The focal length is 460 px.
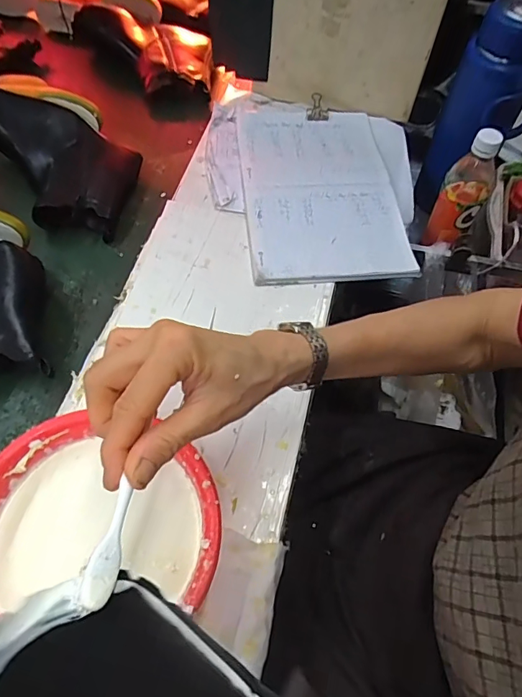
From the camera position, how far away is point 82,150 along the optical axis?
2.117 feet

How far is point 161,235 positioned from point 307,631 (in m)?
0.466

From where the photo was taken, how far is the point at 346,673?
394 mm

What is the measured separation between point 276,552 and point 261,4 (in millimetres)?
689

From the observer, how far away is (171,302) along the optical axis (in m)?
0.545

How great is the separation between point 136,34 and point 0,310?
590 mm

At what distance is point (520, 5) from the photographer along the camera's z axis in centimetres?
54.9

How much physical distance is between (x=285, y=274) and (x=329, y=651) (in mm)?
389

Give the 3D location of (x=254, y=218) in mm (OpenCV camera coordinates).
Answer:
(-9, -169, 603)

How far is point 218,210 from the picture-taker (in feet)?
2.009

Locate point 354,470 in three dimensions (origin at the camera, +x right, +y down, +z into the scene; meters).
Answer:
(0.101, 0.132, 0.500)

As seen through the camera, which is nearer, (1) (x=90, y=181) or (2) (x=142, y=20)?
(1) (x=90, y=181)

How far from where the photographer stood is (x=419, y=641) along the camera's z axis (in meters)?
0.367

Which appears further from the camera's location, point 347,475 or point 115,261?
point 115,261

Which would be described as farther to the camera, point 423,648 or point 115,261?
point 115,261

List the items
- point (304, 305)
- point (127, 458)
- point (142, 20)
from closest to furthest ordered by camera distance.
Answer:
point (127, 458), point (304, 305), point (142, 20)

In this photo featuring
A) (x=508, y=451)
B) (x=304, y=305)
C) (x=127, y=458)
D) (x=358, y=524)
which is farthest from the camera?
(x=304, y=305)

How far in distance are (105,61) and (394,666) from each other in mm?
959

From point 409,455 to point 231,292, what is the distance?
10.71 inches

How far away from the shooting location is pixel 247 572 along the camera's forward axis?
39.4cm

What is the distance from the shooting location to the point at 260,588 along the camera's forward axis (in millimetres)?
395

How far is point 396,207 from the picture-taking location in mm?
631

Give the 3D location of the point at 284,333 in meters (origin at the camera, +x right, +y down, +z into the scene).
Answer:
(0.018, -0.011, 0.344)
